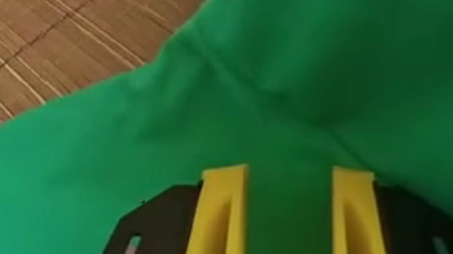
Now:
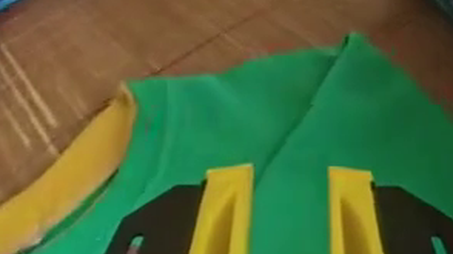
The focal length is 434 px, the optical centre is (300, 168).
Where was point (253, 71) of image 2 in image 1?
[28, 126]
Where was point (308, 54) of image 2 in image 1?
[109, 86]
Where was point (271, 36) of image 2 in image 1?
[68, 58]
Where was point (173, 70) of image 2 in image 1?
out of view
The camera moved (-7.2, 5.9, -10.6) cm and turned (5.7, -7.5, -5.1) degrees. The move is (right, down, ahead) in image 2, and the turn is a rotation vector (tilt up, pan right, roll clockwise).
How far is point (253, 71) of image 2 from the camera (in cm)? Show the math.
Same point in image 1: (28, 126)
Lens distortion: too large to triangulate
Estimated depth: about 31.2 cm
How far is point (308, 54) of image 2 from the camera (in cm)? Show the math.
Same point in image 1: (109, 86)
Lens distortion: too large to triangulate
Estimated depth: about 32.4 cm
